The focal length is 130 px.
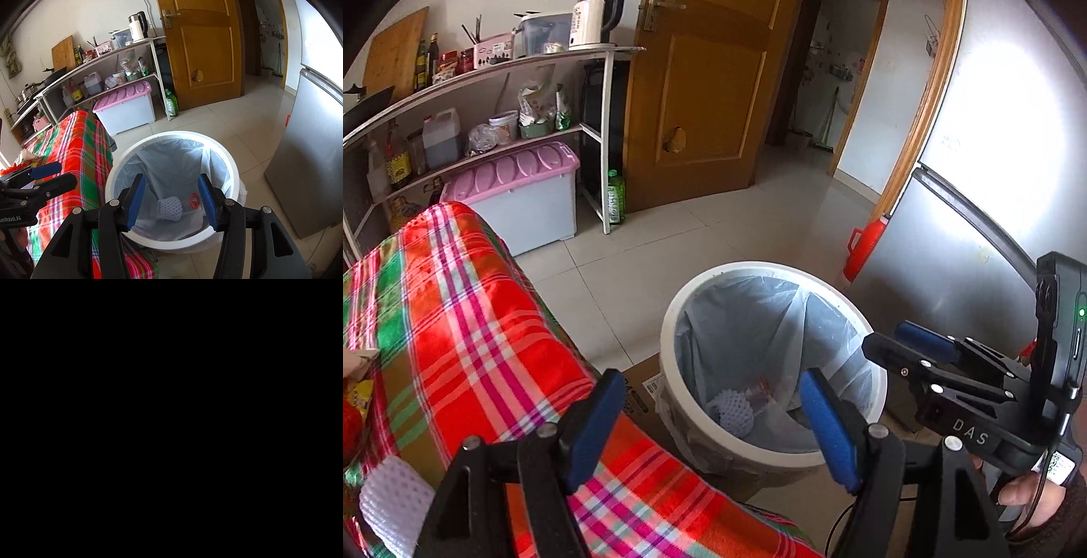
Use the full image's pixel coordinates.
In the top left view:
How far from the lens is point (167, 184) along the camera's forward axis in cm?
35.2

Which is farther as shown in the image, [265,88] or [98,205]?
[265,88]

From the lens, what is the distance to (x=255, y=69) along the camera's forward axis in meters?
1.880

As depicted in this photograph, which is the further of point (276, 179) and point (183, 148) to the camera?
point (276, 179)

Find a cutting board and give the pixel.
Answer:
(64, 54)

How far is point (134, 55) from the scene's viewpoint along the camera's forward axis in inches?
37.55

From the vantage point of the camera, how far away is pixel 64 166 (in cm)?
21.7

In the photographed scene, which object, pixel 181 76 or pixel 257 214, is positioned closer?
pixel 257 214

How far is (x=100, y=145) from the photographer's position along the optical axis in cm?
40.6

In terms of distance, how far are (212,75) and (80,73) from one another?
51.47 inches

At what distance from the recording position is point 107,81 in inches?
41.22

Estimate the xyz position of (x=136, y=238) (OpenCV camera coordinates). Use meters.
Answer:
(-0.048, 0.133, 0.149)

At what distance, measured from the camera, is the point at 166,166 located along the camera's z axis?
0.334 metres

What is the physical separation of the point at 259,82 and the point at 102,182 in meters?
2.427

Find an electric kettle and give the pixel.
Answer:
(138, 27)

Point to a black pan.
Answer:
(54,73)

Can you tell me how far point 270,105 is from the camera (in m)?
1.143

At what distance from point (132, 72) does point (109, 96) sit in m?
0.319

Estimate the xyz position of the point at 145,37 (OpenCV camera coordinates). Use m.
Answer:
(-0.165, -0.714, 0.663)

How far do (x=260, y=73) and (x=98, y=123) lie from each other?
9.605 feet

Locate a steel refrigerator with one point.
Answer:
[311,150]

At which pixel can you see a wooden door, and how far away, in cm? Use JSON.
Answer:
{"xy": [204, 51], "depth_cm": 92.0}
